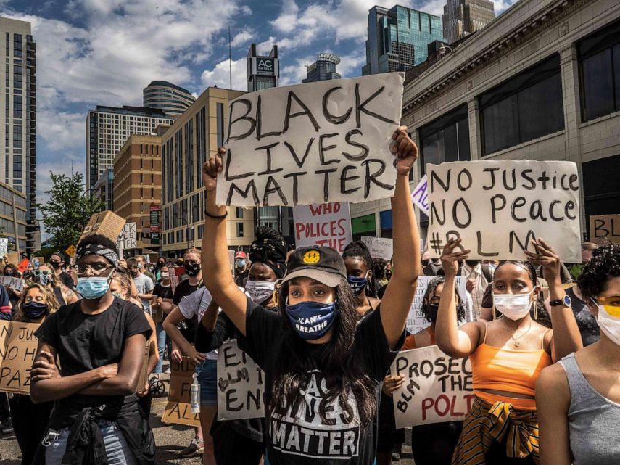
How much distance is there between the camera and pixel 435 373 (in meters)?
3.67

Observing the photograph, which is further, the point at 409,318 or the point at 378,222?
the point at 378,222

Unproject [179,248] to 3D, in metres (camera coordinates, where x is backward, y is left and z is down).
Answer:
(-75.01, 19.66, 2.40)

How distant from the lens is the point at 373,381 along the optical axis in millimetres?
2304

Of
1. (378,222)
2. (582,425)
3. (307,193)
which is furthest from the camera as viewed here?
(378,222)

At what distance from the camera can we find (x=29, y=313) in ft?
15.0

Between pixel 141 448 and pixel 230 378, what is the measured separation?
2.21 ft

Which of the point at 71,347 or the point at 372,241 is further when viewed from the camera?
the point at 372,241

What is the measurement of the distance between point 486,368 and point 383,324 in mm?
1166

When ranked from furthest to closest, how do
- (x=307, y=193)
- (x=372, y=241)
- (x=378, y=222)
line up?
(x=378, y=222) > (x=372, y=241) > (x=307, y=193)

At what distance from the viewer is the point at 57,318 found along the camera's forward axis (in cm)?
315

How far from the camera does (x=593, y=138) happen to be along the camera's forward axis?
16126 mm

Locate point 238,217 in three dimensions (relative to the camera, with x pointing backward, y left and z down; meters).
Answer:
(-61.61, 8.87, -1.88)

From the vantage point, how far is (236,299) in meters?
2.50

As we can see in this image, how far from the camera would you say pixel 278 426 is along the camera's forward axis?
2265mm

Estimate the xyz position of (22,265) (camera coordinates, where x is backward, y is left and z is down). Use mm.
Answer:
(-16850, 9773, 1132)

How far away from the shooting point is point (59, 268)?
11.5m

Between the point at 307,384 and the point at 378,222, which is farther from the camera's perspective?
the point at 378,222

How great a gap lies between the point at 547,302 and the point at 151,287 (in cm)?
914

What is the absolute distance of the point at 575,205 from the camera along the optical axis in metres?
3.58

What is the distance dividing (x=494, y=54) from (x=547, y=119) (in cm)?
412

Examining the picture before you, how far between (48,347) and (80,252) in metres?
0.68

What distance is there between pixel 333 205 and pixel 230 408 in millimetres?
2218
